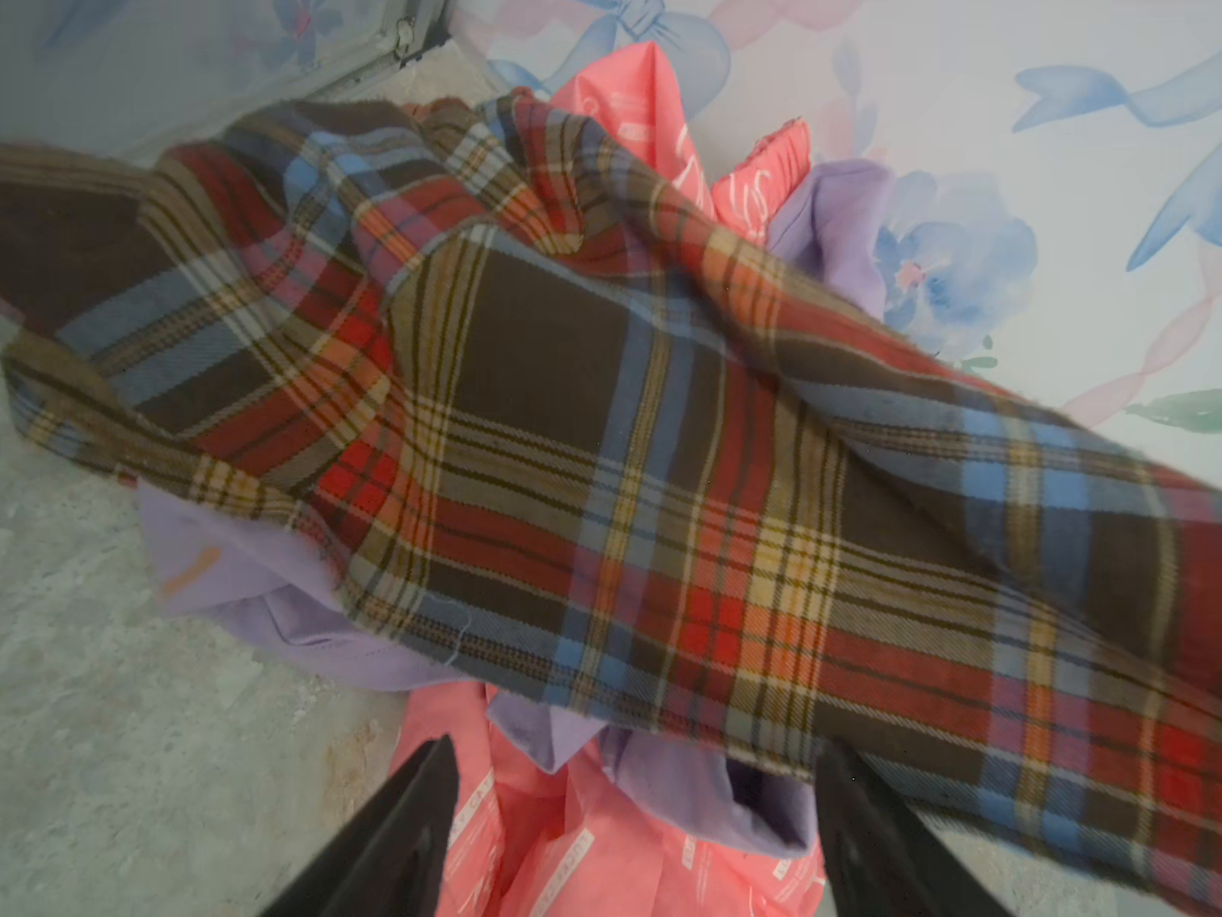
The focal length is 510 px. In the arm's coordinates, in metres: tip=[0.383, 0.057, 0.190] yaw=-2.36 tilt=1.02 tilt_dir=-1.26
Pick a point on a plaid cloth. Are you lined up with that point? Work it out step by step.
Plaid cloth: at (588, 445)
Where the gripper would land, going straight down: (387, 731)
Offset right in the image ≈ -0.008 m, after correcting for the viewing angle (in raw pixels, the point is right of the landing spot)
Offset up in the image ≈ 0.061 m
Image right, in the arm's axes = (cos(yaw), sin(yaw)) = (cos(-2.36), sin(-2.36)) = (-0.710, -0.704)
Image up, in the arm's axes = (-sin(yaw), cos(yaw)) = (0.704, -0.710)
Move = offset right × image right + offset up × image up = -0.008 × (-0.710, -0.704) + 0.061 × (0.704, -0.710) = (0.049, -0.038) m
New position = tip + move = (0.383, 0.057) + (0.049, -0.038) = (0.432, 0.019) m
Length of the move = √(0.049² + (-0.038)²) = 0.062 m
Lined up (within 0.02 m)? 0.062 ≥ 0.02, so no
